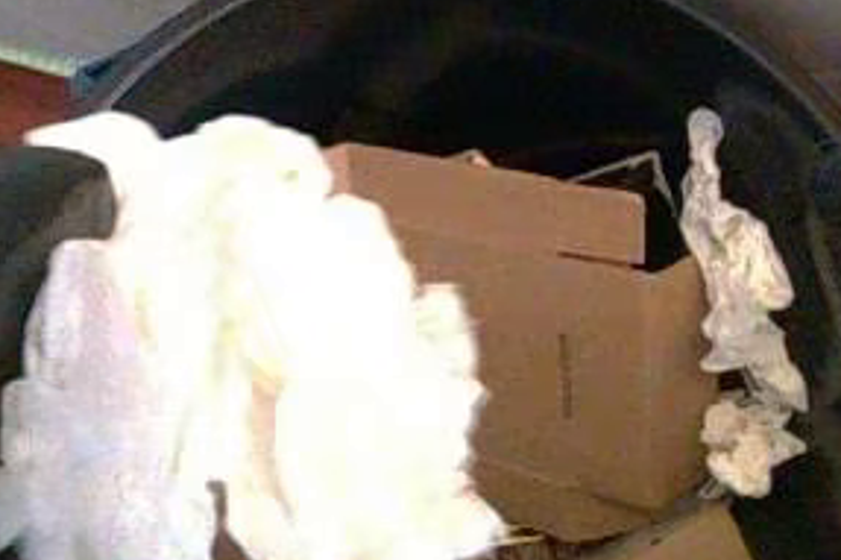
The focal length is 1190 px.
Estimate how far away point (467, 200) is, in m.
0.435
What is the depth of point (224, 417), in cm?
9.4
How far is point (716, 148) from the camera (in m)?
0.405
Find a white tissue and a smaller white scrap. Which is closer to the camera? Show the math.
White tissue: pixel (247, 344), depth ≈ 9.8 cm
Smaller white scrap: pixel (748, 444), depth ≈ 43.0 cm
Comparison: 9.8 < 43.0
Closer: white tissue
